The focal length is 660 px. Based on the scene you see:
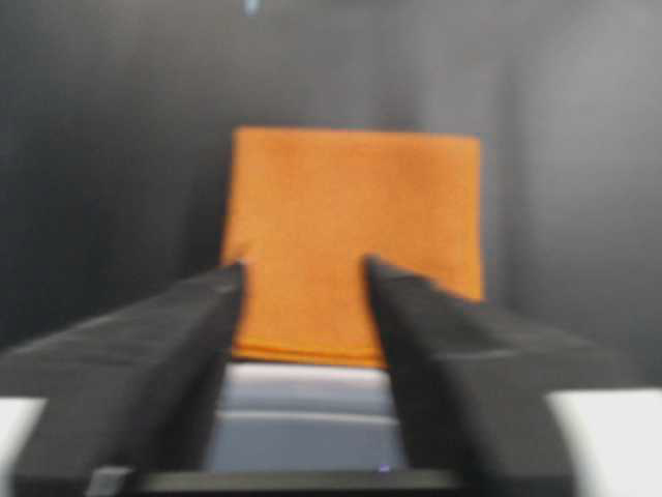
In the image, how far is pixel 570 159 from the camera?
420 millimetres

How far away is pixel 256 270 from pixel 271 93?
12.6cm

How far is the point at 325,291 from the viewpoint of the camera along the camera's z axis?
1.267ft

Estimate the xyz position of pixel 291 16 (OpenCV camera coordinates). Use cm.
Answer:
(-2.0, -16.2, 46.6)

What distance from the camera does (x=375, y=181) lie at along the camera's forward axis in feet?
1.342

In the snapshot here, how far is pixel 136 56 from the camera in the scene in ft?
1.500

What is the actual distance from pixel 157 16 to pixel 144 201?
0.150 m

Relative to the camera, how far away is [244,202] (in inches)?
16.09

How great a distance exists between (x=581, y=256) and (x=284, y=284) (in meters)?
0.180

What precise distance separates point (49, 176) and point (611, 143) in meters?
0.363

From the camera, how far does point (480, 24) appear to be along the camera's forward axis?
461 millimetres

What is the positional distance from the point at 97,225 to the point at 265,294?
114 mm

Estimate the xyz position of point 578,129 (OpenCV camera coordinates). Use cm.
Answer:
(16.9, -7.5, 42.8)

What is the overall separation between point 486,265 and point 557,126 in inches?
4.36

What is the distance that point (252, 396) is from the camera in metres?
0.373

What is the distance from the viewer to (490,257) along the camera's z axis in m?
0.396

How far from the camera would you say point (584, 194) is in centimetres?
41.2

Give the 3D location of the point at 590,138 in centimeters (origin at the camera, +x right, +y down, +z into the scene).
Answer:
(17.6, -6.9, 42.6)
